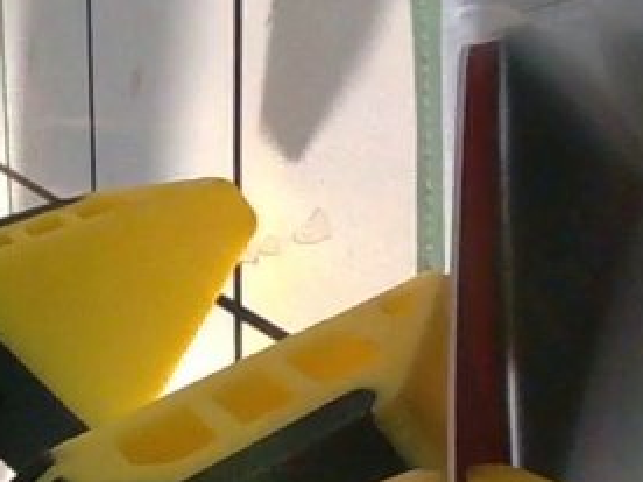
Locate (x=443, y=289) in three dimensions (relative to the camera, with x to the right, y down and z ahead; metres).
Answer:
(0.018, 0.007, 0.135)

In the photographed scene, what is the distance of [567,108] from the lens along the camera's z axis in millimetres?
123

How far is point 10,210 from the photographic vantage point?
40.6 cm

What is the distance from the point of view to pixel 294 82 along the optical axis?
0.668 feet

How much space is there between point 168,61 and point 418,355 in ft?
0.527

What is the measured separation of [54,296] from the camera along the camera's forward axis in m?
0.196

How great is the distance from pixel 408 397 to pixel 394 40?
0.268 ft

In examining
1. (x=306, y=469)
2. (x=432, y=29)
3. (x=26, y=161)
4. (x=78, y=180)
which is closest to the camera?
(x=306, y=469)

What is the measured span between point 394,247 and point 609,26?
0.237 ft

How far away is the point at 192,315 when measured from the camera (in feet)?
0.696

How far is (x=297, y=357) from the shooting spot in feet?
0.416

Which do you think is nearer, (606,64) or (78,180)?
(606,64)

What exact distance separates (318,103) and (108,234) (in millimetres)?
51

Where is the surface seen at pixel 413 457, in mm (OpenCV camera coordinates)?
(11, 25, 109)

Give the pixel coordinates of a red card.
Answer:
(478, 261)

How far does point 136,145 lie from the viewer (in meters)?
0.284

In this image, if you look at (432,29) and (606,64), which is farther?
(432,29)

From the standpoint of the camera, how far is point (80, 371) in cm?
20.2
